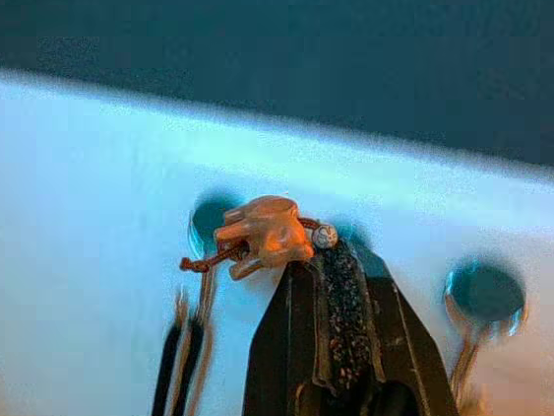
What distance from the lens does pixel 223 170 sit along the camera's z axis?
139 mm

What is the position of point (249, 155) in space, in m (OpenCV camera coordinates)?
(-0.009, -0.018, 0.137)

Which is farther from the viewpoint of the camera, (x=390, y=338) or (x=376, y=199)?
(x=376, y=199)

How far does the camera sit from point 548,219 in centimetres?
10.8

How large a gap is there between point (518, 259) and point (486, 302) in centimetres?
1.5

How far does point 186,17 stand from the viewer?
148mm

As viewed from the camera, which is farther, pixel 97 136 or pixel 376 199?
pixel 97 136

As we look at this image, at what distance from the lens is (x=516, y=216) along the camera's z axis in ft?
0.362

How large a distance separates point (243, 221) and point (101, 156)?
0.267ft

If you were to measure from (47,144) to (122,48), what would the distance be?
0.164 feet

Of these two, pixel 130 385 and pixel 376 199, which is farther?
pixel 130 385

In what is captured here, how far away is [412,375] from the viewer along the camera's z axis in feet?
0.219

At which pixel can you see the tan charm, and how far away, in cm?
(267, 232), 10.0 cm

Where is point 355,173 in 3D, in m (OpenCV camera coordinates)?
(0.025, -0.011, 0.125)

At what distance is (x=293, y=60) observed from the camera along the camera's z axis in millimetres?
134

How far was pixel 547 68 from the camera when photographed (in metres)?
0.111

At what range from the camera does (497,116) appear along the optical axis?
4.50 inches

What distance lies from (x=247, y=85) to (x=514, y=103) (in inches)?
3.32
